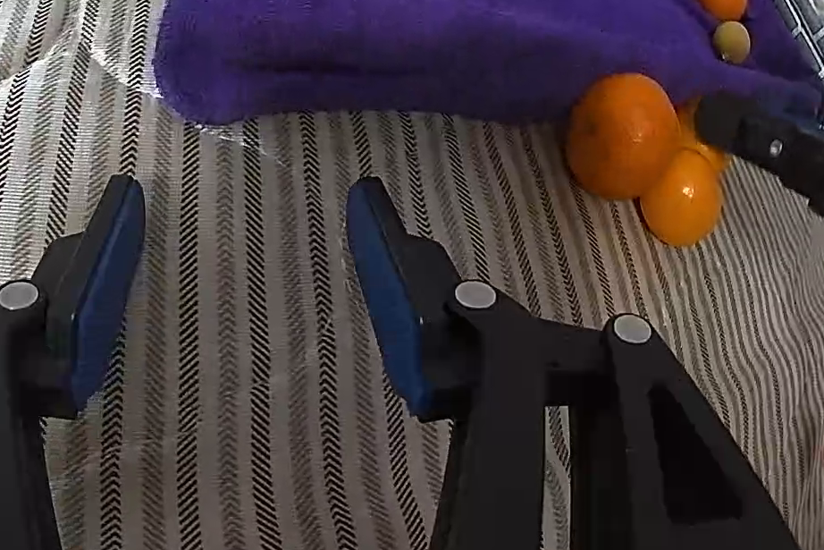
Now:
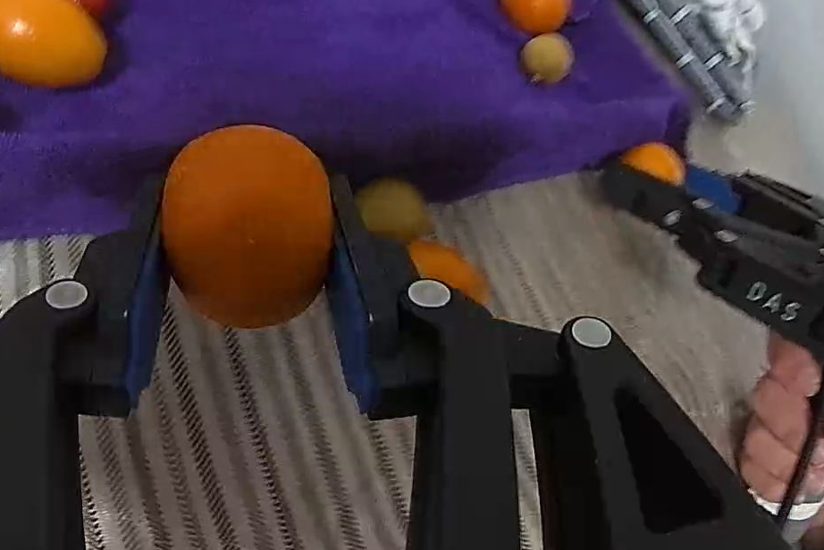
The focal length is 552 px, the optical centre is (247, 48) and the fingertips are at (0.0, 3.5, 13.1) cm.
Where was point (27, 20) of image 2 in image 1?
out of view
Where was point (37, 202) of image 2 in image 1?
[418, 75]
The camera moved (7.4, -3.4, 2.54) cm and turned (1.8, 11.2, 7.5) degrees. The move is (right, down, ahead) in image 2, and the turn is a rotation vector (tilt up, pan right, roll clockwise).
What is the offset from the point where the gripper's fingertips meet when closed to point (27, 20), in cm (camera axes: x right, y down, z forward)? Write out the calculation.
Match in image 1: out of view, so can't triangulate
Depth by eye ≈ 15.6 cm
Right of the camera ≈ -6.6 cm
Down from the camera ≈ -0.8 cm
From the fingertips = (right, down, depth) - fingertips = (-6.6, -0.8, 15.6) - (0.0, 3.5, 13.1) = (-6.6, -4.3, 2.5) cm
Between the fingers? no
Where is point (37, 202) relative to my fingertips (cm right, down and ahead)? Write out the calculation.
Match in image 1: (418, 75)
Lens distortion: too large to triangulate
Depth by eye ≈ 12.7 cm
Right of the camera ≈ -5.2 cm
Down from the camera ≈ 3.9 cm
From the fingertips = (right, down, depth) - fingertips = (-5.2, 3.9, 12.7) - (0.0, 3.5, 13.1) = (-5.2, 0.4, -0.4) cm
Between the fingers? no
